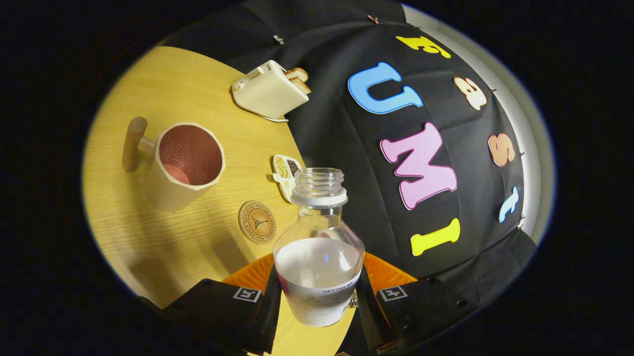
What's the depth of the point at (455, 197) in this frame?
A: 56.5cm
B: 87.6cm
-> A
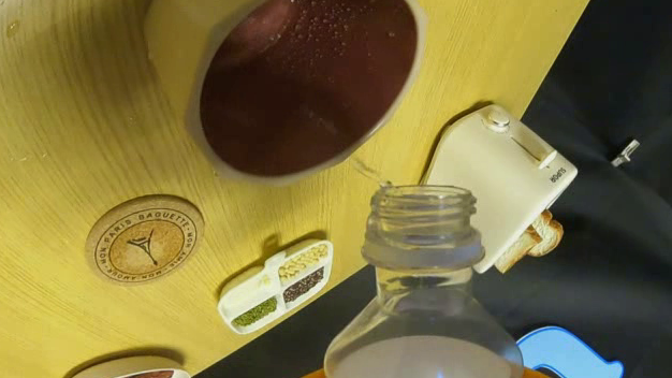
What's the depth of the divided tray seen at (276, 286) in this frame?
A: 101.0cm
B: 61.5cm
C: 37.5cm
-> C
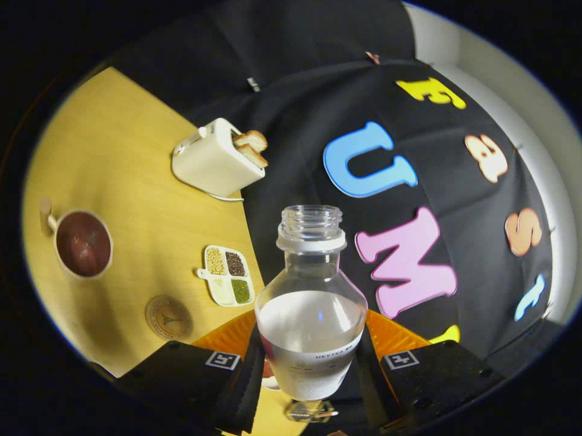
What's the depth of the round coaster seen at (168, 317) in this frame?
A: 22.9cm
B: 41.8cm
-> A
